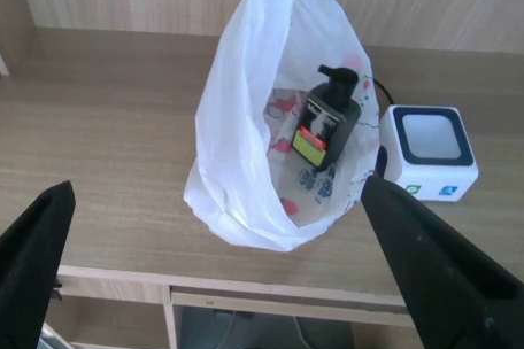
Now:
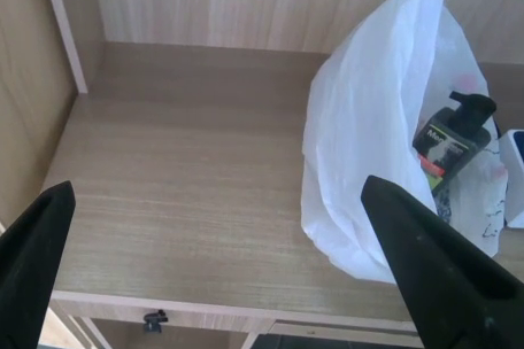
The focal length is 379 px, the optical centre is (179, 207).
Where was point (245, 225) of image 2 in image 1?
[136, 196]
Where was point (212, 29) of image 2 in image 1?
[134, 12]
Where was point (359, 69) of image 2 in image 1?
[229, 44]
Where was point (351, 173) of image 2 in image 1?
[218, 142]
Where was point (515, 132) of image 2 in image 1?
[395, 108]
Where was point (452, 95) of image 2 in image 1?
[320, 69]
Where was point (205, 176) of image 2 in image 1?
[106, 151]
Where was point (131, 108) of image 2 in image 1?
[48, 89]
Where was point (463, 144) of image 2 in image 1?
[334, 116]
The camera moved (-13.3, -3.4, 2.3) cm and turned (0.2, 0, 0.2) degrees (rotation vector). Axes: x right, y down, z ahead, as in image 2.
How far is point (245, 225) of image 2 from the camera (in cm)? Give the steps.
In image 1: (136, 196)
Lens distortion: small
Corrected for the turn = (136, 196) rotated by (-0.2, 0, -0.2) degrees = (136, 197)
Parallax in x = 136 − 245 = -109 px
Pixels from centre = 136 − 179 = -43 px
Depth = (focal length × move right − pixels from centre × move ahead) / parallax = (379 × (-13.3) − (-43) × 2.3) / (-109) = (-5040.7 − (-98.9)) / (-109) = -4941.8 / (-109) = 45.3 cm
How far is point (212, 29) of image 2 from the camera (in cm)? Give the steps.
In image 1: (134, 12)
Lens distortion: small
Corrected for the turn = (134, 12) rotated by (-0.2, 0, -0.2) degrees = (133, 14)
Parallax in x = 133 − 212 = -79 px
Pixels from centre = 133 − 179 = -46 px
Depth = (focal length × move right − pixels from centre × move ahead) / parallax = (379 × (-13.3) − (-46) × 2.3) / (-79) = (-5040.7 − (-105.8)) / (-79) = -4934.9 / (-79) = 62.5 cm
